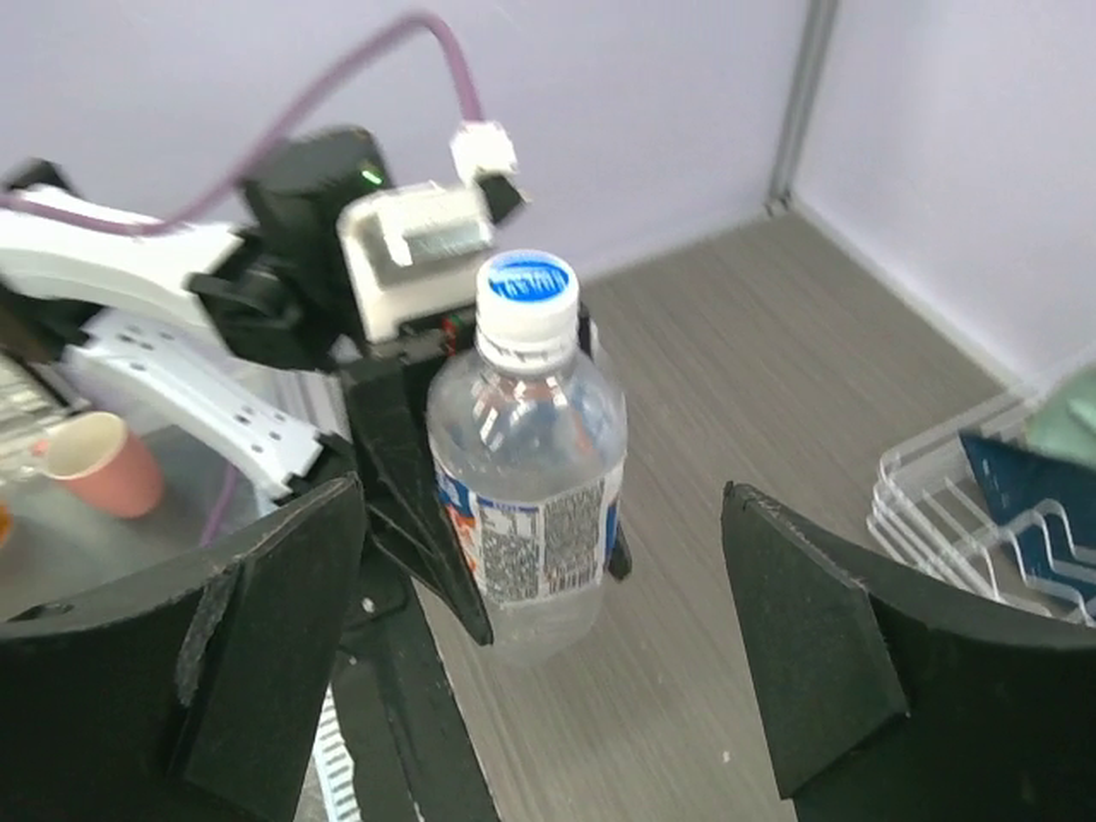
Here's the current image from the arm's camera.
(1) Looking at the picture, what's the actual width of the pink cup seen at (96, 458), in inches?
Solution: 3.4 in
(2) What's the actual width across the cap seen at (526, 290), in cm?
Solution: 2.9 cm
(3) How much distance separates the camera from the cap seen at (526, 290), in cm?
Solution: 18.8 cm
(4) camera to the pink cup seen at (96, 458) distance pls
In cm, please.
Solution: 70.0 cm
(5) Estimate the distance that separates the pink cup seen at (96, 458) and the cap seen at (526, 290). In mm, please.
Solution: 702 mm
